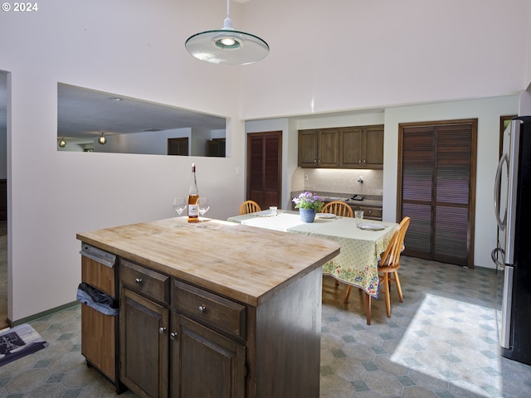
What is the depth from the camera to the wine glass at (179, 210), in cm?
240.4
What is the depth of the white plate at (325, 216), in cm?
363.5
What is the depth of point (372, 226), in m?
3.101
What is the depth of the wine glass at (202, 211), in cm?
238.3
